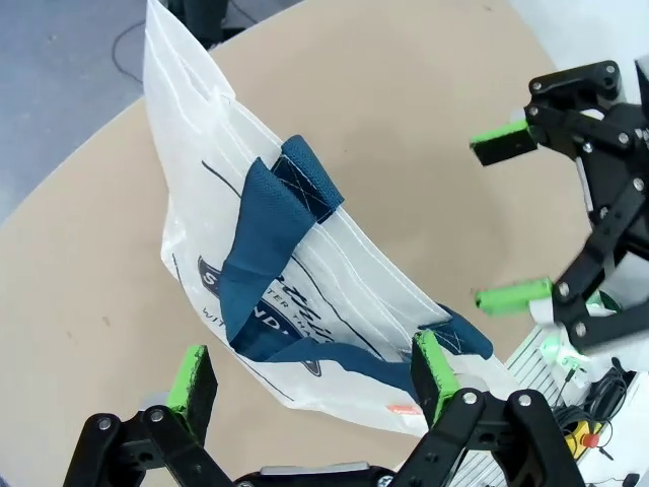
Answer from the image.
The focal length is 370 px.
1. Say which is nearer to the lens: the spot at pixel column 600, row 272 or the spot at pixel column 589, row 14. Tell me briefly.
The spot at pixel column 600, row 272, it seems.
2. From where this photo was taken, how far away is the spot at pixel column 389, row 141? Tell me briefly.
46.0 centimetres.
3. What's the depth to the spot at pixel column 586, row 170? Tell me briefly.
12.8 centimetres.
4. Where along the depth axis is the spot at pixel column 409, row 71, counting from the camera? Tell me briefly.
Somewhere near 46.7 centimetres.
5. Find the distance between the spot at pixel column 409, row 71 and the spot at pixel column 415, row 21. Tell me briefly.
Best guess: 9.9 centimetres.
